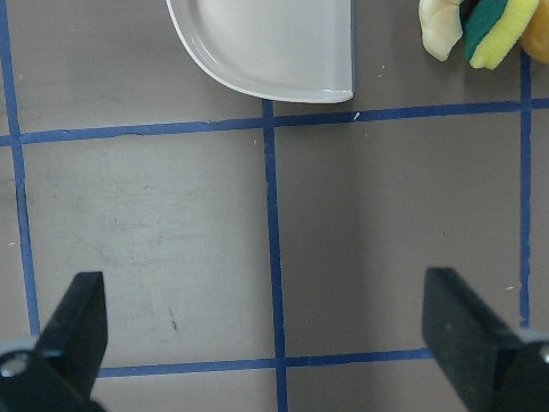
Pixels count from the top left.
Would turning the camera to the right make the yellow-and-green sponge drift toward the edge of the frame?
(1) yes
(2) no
(2)

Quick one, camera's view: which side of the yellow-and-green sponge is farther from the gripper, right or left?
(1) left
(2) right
(2)

